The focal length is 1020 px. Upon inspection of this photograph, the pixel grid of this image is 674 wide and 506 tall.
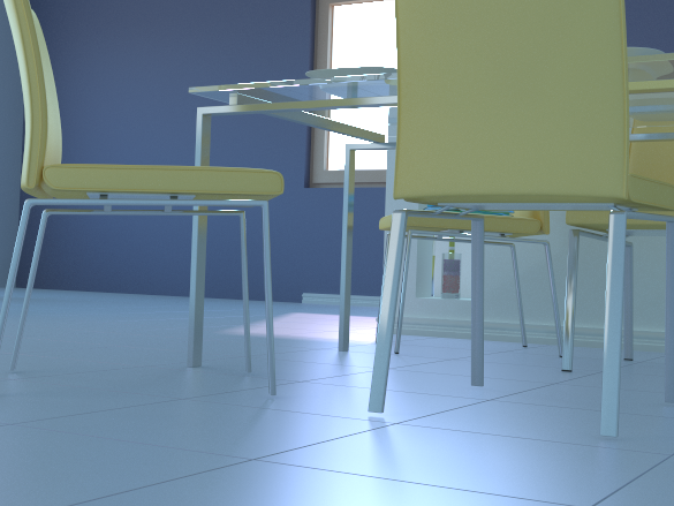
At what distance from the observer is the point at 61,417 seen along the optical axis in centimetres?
143

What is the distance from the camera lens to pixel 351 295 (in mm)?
6142

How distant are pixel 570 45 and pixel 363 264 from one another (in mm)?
4703

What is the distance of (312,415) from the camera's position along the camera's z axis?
1.52 m

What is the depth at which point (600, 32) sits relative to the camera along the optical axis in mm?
1416

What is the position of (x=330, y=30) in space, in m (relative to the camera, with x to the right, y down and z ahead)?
(-0.04, -1.39, 6.35)

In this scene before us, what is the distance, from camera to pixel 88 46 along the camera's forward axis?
7.31 metres

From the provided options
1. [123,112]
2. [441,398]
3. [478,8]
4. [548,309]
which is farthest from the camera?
[123,112]

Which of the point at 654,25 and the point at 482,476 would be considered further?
the point at 654,25

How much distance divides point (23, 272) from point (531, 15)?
6.66 meters

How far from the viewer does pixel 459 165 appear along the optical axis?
152 cm

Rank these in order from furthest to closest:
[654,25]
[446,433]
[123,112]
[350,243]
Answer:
[123,112] > [654,25] > [350,243] > [446,433]

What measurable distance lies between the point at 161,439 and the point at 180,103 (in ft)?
19.0

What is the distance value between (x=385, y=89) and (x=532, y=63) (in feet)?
1.96

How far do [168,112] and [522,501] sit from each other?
6.20 meters

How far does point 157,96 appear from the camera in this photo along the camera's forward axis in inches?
275

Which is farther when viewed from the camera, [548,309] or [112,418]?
[548,309]

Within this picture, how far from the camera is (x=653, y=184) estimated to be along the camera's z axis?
1.56m

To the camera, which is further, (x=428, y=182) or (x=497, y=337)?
(x=497, y=337)

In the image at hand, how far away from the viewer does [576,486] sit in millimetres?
1061

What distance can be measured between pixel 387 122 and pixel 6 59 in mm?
5696

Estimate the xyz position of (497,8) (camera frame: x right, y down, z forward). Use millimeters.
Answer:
(231, -353, 1464)

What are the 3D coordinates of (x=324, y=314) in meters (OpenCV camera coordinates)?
(-0.06, 0.29, 4.91)
